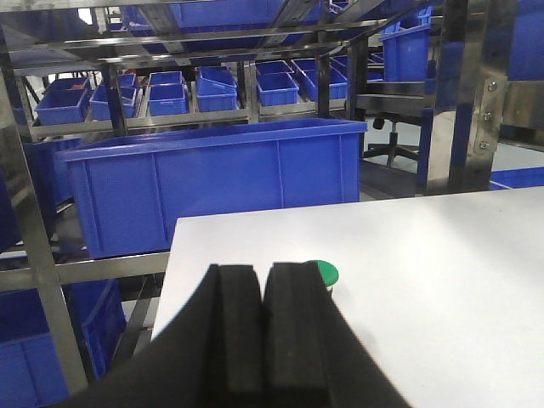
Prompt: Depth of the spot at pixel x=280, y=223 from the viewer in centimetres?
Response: 60.8

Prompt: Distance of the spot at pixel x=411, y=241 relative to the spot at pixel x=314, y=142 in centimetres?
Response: 21.2

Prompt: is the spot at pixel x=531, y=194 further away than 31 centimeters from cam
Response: Yes.

